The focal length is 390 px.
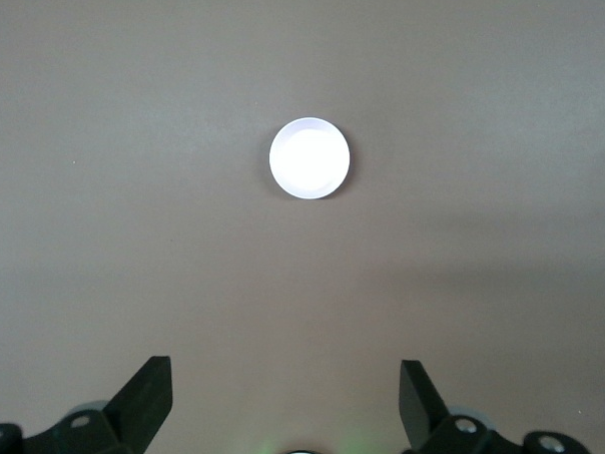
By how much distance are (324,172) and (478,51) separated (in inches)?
11.57

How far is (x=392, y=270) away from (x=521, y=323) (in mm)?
235

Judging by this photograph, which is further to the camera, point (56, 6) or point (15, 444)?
point (56, 6)

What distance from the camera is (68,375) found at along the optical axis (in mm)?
721

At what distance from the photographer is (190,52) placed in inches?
24.28

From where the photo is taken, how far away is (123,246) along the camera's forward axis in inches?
26.54

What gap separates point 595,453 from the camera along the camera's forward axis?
2.136ft

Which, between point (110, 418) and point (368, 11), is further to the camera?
point (368, 11)

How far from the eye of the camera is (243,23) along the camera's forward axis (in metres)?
0.604

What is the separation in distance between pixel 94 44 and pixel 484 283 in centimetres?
73.8

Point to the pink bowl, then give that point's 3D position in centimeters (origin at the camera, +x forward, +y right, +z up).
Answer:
(310,158), at (62.4, 1.2, 10.9)

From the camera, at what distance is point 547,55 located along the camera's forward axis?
573 mm

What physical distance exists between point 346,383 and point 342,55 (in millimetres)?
545

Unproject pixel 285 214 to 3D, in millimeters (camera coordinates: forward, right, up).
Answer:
(643, -27, 19)

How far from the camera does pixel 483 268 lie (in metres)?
0.626

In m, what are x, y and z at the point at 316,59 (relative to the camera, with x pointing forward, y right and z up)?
(0.604, 0.021, 0.258)

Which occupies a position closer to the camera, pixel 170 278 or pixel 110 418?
pixel 110 418

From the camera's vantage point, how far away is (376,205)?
62.8 centimetres
